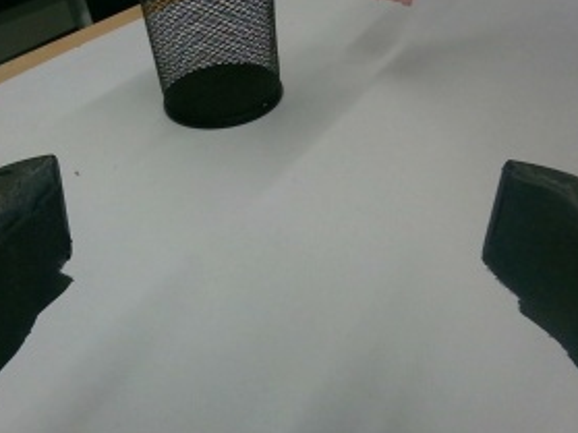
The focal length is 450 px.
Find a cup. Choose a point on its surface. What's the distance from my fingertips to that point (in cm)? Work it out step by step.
Where the fingertips would meet: pixel (284, 203), depth ≈ 11.2 cm
Cup: pixel (212, 38), depth ≈ 25.5 cm
Forward = object depth - fingertip depth = 25.5 - 11.2 = 14.3 cm
Right of the fingertips ≈ -2.8 cm
Down from the fingertips ≈ -9.1 cm
Distance = sqrt(forward^2 + right^2 + down^2) = sqrt(14.3^2 + (-2.8)^2 + (-9.1)^2) = 17.2 cm
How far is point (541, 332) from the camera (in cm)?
15.6
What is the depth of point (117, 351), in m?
0.170
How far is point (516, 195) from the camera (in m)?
0.081
